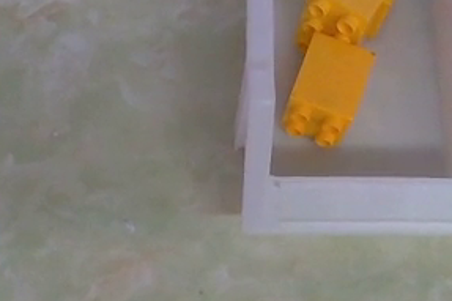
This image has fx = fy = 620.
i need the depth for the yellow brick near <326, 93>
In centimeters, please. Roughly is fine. 29 centimeters
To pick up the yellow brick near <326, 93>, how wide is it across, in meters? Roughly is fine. 0.03 meters
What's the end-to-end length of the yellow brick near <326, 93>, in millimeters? 47 millimeters
